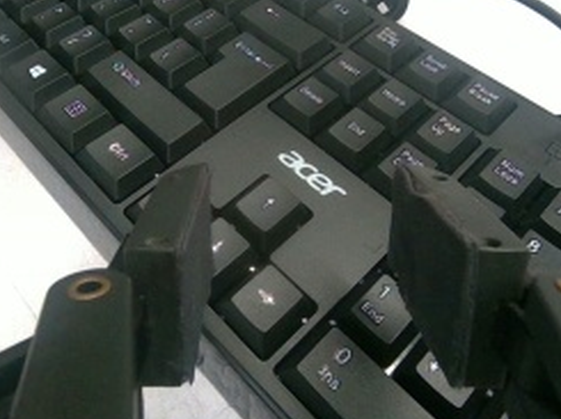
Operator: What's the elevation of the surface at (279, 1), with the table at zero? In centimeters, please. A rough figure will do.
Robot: 2 cm
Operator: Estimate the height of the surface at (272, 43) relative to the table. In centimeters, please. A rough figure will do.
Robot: 2 cm
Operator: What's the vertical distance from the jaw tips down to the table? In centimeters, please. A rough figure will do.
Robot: 4 cm
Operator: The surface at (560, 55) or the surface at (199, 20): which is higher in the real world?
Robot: the surface at (199, 20)
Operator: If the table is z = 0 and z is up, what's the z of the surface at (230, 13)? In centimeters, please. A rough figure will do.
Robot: 2 cm
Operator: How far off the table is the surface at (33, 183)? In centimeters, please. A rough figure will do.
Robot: 0 cm
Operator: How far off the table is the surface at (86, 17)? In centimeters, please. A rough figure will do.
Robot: 2 cm
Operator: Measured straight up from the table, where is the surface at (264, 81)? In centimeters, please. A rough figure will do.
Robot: 2 cm
